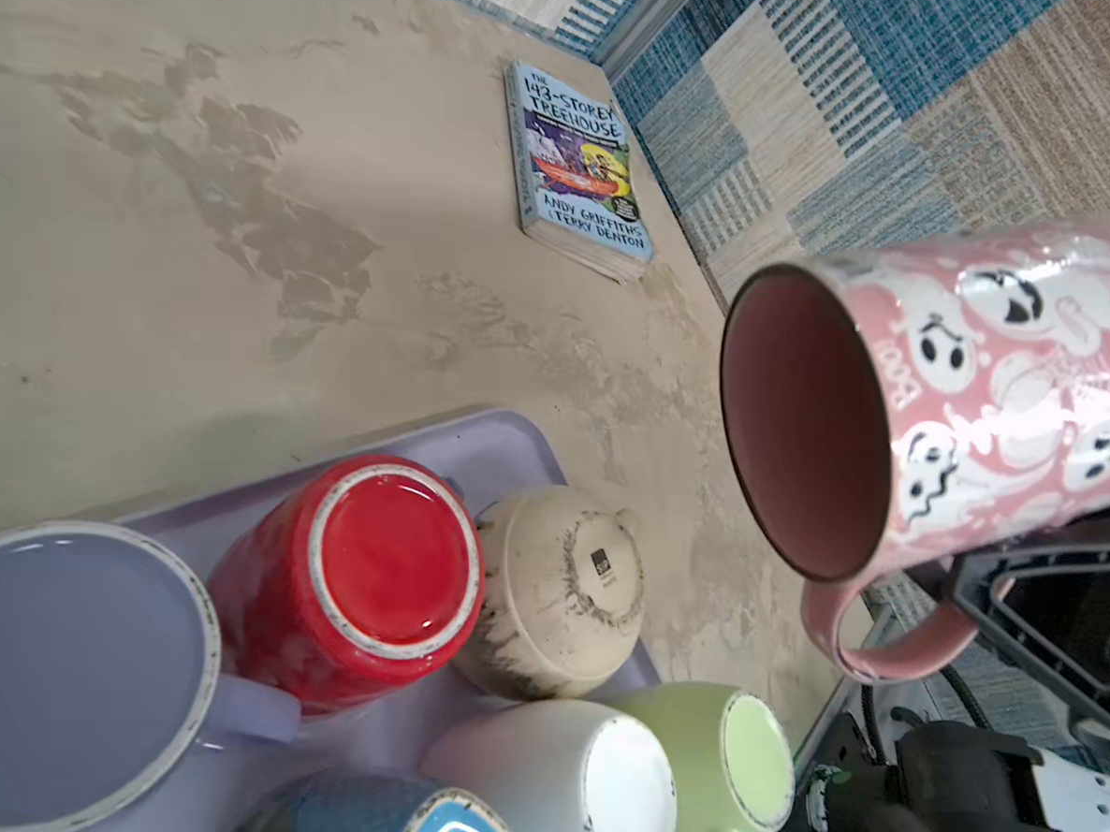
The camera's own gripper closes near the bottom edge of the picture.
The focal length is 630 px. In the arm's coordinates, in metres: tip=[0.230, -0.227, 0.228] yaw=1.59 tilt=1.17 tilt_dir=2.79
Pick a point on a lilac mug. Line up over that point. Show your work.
Lilac mug: pixel (23, 678)
Going straight down, the gripper lands at: (196, 830)
Error right in the picture ≈ -0.067 m
Error up in the picture ≈ 0.028 m
Picture right, in the arm's axes = (cos(yaw), sin(yaw)) = (cos(1.59), sin(1.59)) = (-0.019, 1.000)
Picture up, in the arm's axes = (-sin(yaw), cos(yaw)) = (-1.000, -0.019)
Move = error right × picture right + error up × picture up = -0.067 × (-0.019, 1.000) + 0.028 × (-1.000, -0.019) = (-0.027, -0.068) m
New position = tip + move = (0.230, -0.227) + (-0.027, -0.068) = (0.203, -0.295) m
Length of the move = √((-0.027)² + (-0.068)²) = 0.073 m
Lined up to begin with (within 0.02 m)? 0.073 ≥ 0.02, so no
